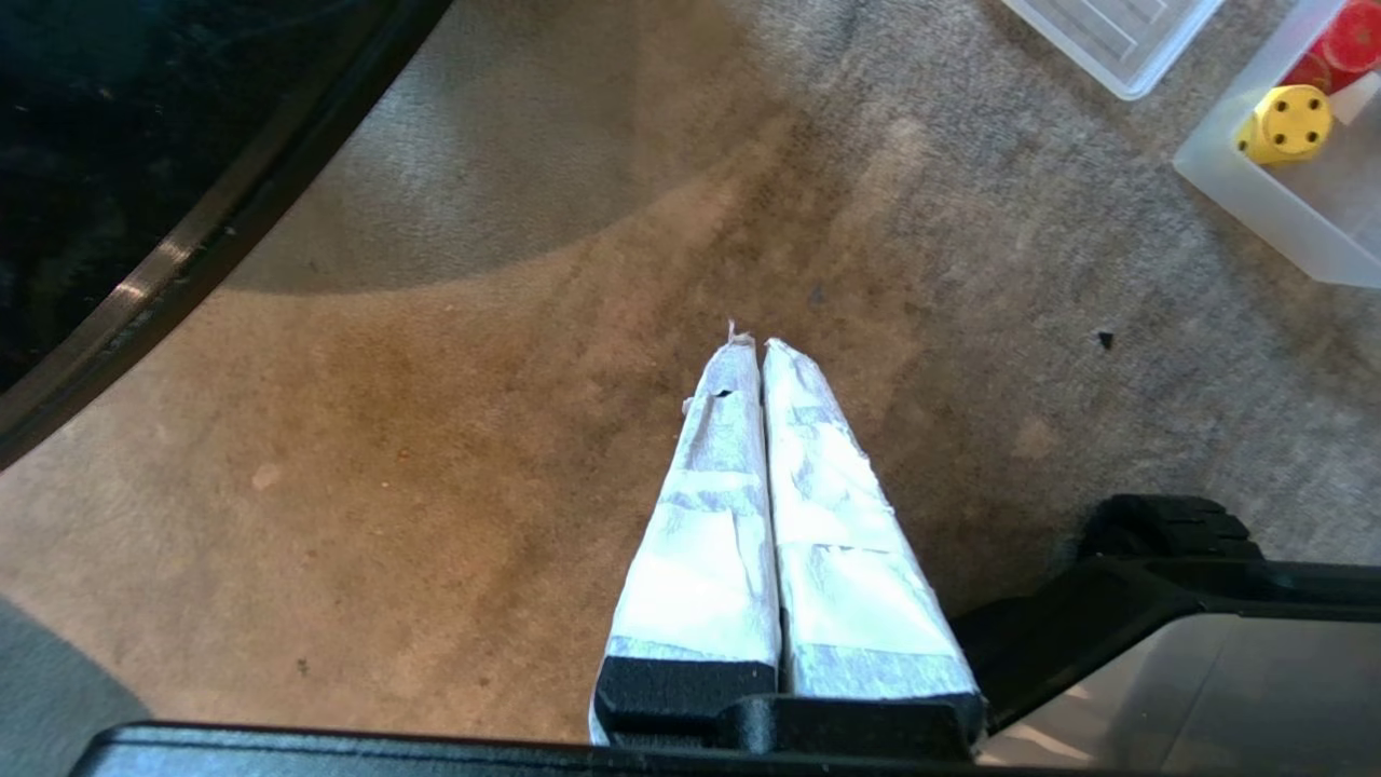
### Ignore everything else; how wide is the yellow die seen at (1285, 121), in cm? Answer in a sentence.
A gripper closing on the yellow die seen at (1285, 121) needs an opening of about 5 cm.

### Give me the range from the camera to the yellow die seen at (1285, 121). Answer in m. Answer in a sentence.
Relative to the camera, the yellow die seen at (1285, 121) sits at a depth of 0.49 m.

